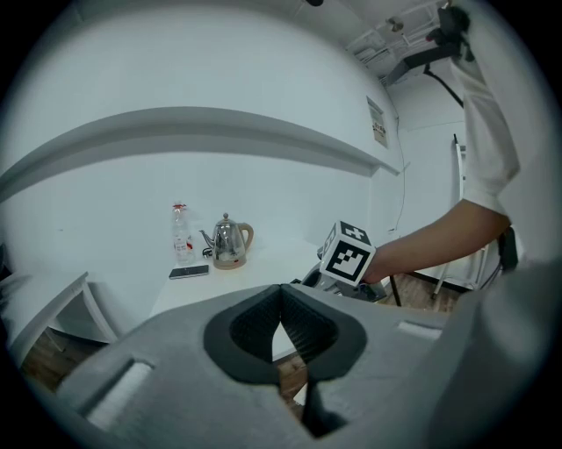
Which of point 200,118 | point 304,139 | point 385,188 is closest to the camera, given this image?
point 200,118

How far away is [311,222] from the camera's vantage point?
963 mm

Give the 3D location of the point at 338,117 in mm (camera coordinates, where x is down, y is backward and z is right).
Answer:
(-783, -771, 418)

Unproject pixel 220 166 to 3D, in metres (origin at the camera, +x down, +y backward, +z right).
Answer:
(-0.307, -0.639, -0.322)

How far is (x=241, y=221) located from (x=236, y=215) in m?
0.05

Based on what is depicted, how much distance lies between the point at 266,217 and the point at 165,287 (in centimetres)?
61.1

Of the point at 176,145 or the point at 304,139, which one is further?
the point at 304,139

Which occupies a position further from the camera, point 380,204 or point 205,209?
point 380,204

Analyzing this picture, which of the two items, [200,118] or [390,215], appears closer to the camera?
[200,118]

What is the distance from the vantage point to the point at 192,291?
0.38 meters

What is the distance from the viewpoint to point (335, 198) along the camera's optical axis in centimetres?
104.5

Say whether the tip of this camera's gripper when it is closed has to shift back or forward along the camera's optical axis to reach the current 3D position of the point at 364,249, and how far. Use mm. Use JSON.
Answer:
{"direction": "forward", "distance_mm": 60}

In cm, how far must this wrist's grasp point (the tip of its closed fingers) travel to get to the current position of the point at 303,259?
57.5

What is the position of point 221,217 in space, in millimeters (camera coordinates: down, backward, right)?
(-31, -683, -323)

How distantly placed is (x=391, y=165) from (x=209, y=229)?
6.307 ft

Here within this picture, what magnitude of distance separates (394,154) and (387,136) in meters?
0.26

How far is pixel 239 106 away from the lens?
0.49 meters

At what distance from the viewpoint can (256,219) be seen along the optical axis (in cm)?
77.5

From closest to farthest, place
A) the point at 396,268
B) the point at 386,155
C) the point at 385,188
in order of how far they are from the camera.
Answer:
the point at 396,268 → the point at 386,155 → the point at 385,188

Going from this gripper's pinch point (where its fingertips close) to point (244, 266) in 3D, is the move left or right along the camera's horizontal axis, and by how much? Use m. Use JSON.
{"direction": "left", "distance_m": 0.177}

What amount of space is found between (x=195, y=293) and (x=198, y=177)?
54.3cm

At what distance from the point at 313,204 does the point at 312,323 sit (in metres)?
0.93

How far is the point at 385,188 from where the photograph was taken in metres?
1.31

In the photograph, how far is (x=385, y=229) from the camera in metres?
1.44

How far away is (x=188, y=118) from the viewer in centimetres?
46.8

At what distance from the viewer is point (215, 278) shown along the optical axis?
47.2cm

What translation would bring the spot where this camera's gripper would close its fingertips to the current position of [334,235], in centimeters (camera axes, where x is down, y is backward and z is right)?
(-3.5, -8.5, 7.3)
